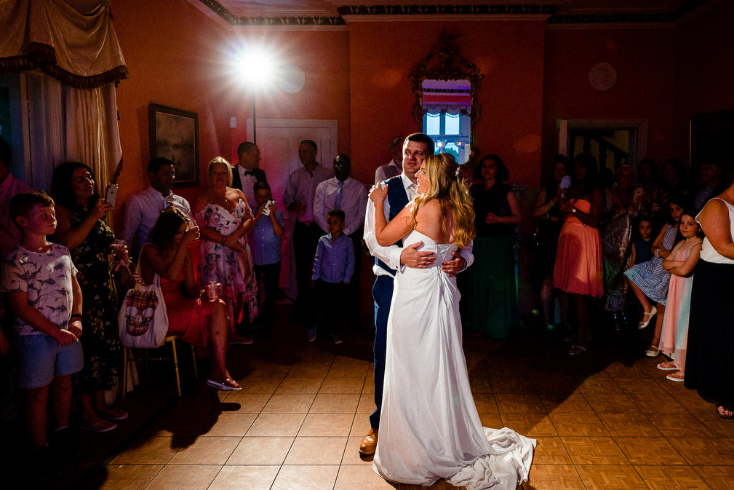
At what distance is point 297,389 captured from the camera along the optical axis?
3885 millimetres

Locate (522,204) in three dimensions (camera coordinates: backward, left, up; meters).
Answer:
(-5.96, -1.81, 0.48)

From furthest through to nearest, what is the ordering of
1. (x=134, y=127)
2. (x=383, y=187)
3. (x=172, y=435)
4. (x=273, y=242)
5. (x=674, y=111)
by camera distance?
(x=674, y=111) → (x=273, y=242) → (x=134, y=127) → (x=172, y=435) → (x=383, y=187)

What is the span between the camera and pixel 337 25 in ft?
20.4

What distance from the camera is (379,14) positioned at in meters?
5.80

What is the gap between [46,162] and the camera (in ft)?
10.4

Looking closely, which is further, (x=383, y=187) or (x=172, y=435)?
(x=172, y=435)

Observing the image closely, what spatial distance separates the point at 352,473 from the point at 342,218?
108 inches

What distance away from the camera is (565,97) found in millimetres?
6255

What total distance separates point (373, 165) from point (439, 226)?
3549 millimetres

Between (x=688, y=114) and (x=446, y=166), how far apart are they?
15.8ft

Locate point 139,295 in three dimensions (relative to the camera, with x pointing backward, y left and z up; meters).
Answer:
(-3.39, 1.51, -0.34)

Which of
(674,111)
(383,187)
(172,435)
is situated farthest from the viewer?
(674,111)

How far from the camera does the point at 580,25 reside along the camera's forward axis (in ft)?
20.1

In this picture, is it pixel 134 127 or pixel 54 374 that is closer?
pixel 54 374

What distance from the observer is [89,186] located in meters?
3.12

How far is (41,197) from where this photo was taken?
8.72ft

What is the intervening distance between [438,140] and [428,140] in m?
3.40

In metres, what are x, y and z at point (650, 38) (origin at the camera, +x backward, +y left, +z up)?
(-6.13, -3.42, 2.49)

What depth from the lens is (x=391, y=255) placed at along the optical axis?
2.69m

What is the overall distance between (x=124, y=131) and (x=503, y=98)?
13.4 ft

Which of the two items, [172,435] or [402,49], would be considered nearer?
[172,435]

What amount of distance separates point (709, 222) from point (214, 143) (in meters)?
4.76
